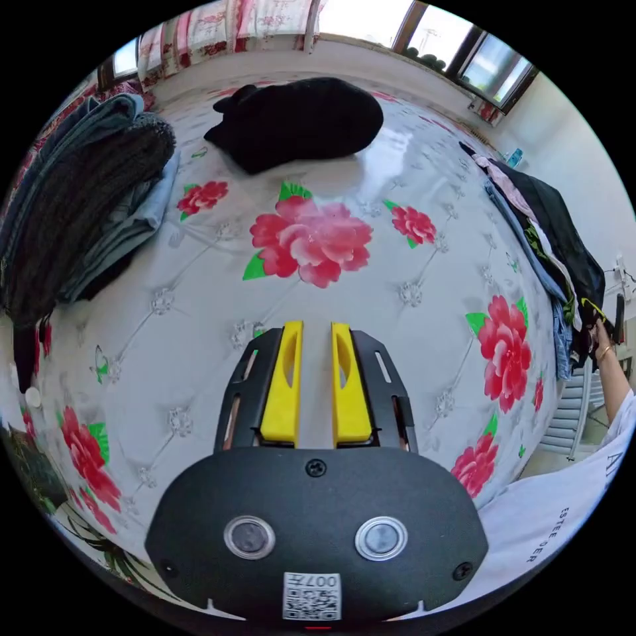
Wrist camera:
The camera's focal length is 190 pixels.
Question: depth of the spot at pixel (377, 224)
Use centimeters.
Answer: Roughly 24.7 centimeters.

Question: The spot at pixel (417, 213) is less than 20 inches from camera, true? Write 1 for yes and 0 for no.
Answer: 1

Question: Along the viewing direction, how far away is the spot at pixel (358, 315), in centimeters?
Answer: Roughly 21.1 centimeters.

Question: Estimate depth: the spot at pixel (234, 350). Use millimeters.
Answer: Roughly 184 millimeters.

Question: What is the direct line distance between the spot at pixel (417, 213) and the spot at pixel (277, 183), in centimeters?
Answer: Roughly 24.0 centimeters.

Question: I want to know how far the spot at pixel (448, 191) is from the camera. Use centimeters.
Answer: Roughly 31.6 centimeters.

